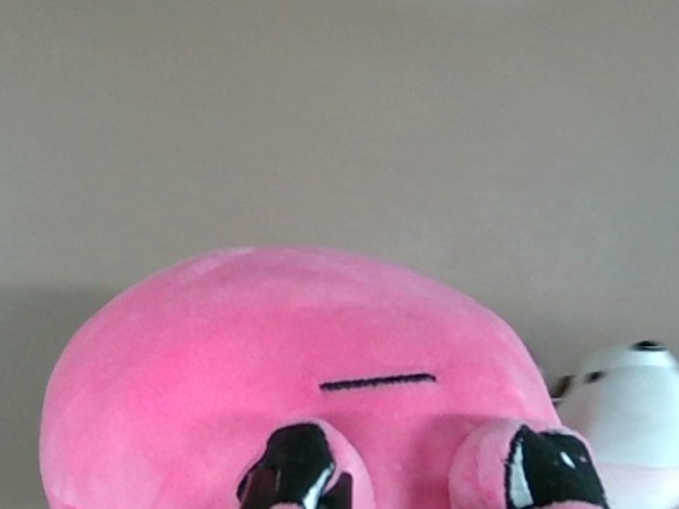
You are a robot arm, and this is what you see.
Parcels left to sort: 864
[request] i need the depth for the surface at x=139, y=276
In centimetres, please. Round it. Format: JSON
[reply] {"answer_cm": 48}
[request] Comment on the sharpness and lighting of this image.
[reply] The image is somewhat soft and grainy, with dim, muted lighting.
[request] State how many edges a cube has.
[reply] A cube has 12 edges.
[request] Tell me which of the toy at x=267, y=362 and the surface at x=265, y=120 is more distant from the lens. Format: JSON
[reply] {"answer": "surface at x=265, y=120"}
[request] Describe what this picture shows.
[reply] A large bright pink plush toy with bulging black-and-white eyes sits in front of a plain greyish-beige wall, with part of a white and pale pink plush at the right edge.
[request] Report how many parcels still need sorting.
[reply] There are 864 parcels left to sort.
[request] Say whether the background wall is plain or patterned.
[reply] Plain.
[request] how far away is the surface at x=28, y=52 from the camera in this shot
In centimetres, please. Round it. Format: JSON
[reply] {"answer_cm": 47}
